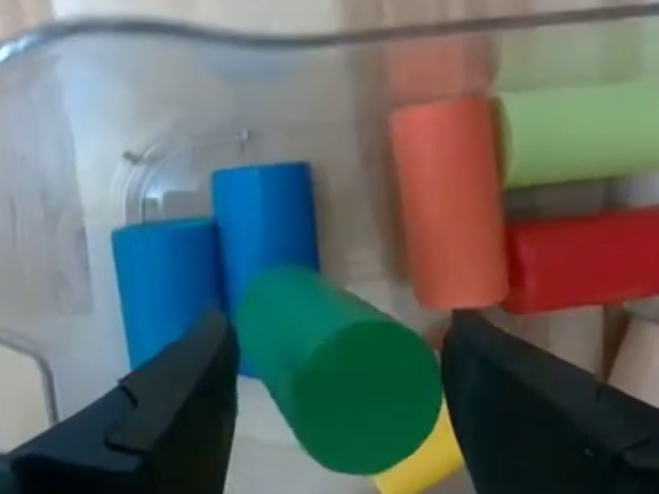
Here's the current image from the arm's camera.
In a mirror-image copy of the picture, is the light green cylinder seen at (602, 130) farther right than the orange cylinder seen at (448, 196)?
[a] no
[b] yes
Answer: a
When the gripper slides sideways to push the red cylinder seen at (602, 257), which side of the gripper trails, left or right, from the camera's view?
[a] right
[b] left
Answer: b
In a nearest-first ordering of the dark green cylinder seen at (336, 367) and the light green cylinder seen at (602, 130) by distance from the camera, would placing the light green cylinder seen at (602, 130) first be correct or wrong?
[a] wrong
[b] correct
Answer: a
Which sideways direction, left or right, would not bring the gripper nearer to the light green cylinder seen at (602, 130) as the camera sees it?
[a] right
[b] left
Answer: b
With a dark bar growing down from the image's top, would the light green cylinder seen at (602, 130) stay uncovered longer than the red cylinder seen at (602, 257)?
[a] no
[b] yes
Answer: a
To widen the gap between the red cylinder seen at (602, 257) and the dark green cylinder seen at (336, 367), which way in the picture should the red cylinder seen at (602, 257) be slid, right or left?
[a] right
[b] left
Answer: a
